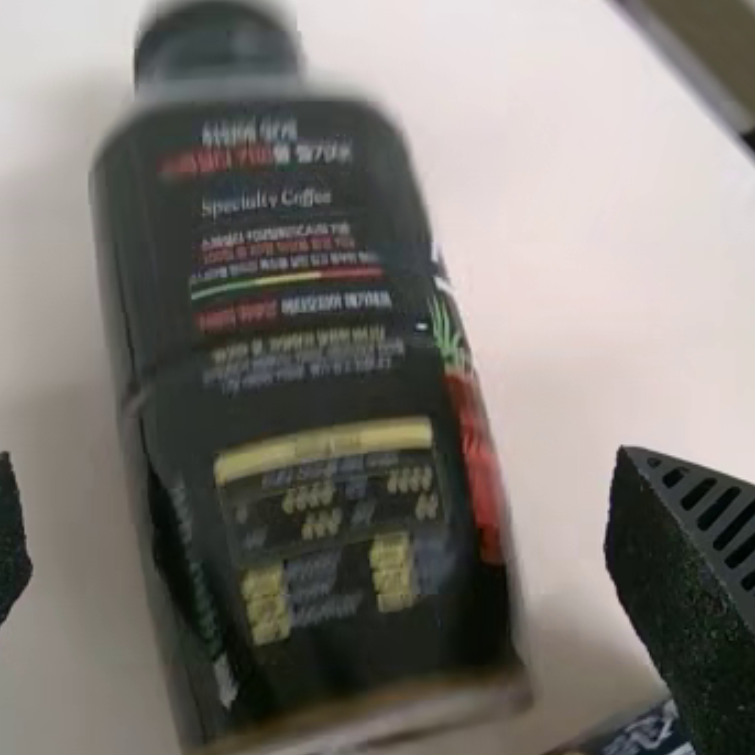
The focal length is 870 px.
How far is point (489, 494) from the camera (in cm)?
14.2
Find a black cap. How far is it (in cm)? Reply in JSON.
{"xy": [208, 31], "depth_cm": 18.4}
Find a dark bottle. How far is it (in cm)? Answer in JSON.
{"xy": [320, 505], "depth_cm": 13.2}
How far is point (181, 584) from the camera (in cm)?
13.4
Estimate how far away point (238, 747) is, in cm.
12.7
